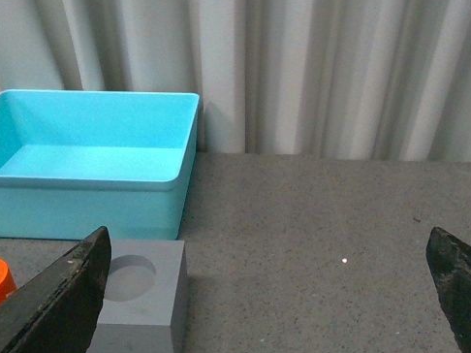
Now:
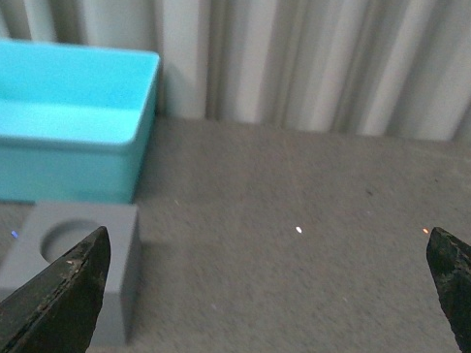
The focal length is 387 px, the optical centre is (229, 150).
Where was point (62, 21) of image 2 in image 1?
[109, 70]
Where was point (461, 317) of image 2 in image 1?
on the gripper
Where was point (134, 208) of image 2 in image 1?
[181, 244]
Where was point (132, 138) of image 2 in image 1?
[176, 175]
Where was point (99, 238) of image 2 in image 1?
on the gripper
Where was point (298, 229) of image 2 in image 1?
[344, 260]
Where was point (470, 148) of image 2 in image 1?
out of view
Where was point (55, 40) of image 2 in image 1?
[103, 87]
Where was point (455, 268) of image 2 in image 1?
on the gripper
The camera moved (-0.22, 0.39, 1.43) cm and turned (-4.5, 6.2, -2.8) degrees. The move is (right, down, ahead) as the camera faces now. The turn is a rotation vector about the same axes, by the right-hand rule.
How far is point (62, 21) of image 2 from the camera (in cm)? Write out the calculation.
Same point in image 1: (109, 70)
Lens distortion: small
Without the rotation = (109, 70) rotated by (4.5, -6.2, 2.8) degrees = (63, 26)
Parallax in y = 26 − 21 = 5 px, too small to triangulate
Depth by eye ≈ 58.3 cm
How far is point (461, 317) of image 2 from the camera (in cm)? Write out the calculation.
Same point in image 1: it moves with the camera, so can't triangulate
Depth by eye ≈ 8.6 cm
